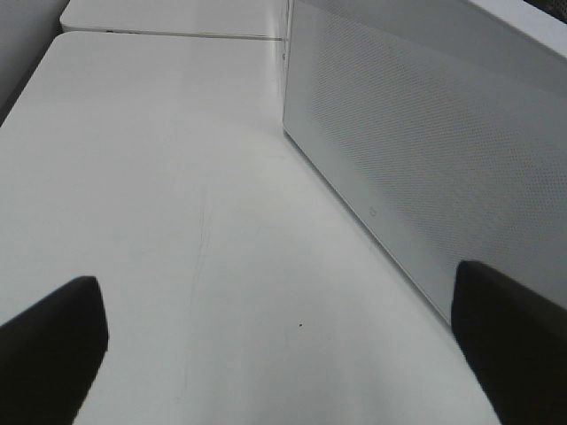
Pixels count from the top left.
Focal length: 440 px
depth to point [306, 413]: 0.308 metres.
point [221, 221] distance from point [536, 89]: 0.284 metres.
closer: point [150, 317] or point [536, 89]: Point [536, 89].
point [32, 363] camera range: 0.088 metres.
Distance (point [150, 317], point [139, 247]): 0.072 metres.
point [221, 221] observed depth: 0.420 metres.
